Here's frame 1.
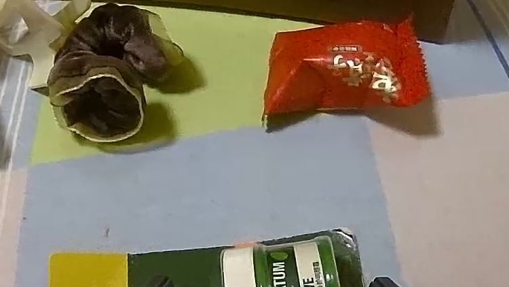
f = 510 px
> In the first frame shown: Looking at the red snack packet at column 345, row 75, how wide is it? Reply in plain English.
Somewhere near 3.6 centimetres.
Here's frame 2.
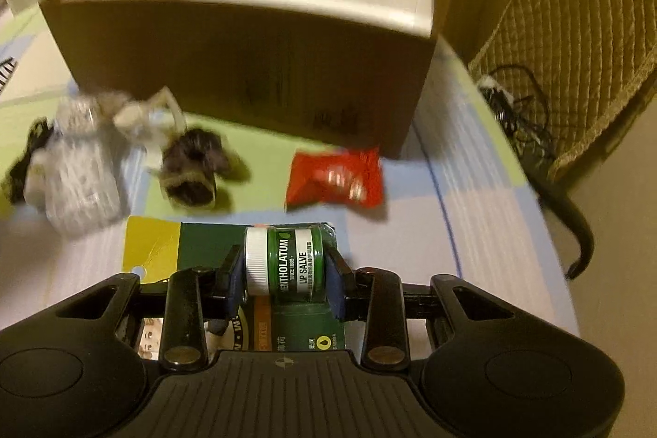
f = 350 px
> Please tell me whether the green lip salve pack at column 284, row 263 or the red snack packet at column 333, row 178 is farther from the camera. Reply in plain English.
Probably the red snack packet.
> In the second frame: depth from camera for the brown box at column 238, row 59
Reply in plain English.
Around 23.2 centimetres.
